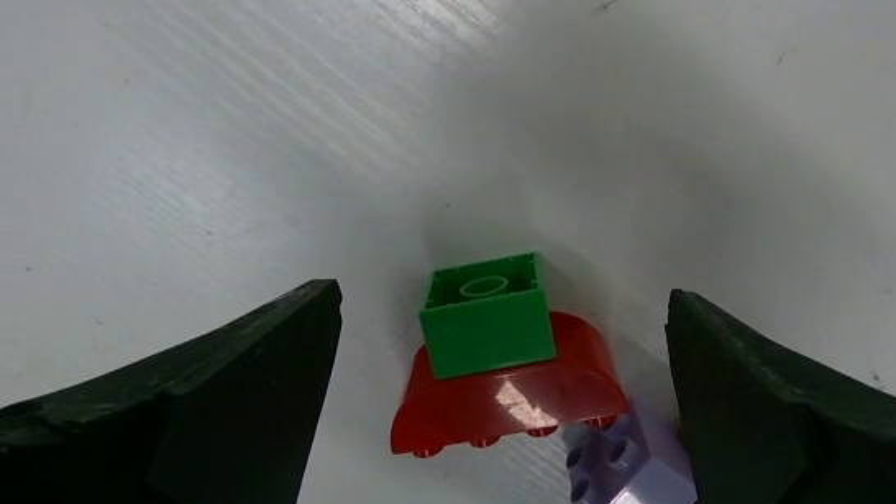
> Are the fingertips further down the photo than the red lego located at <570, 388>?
no
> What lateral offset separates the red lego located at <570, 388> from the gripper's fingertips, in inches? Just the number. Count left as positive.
-0.7
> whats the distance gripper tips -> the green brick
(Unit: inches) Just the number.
0.5
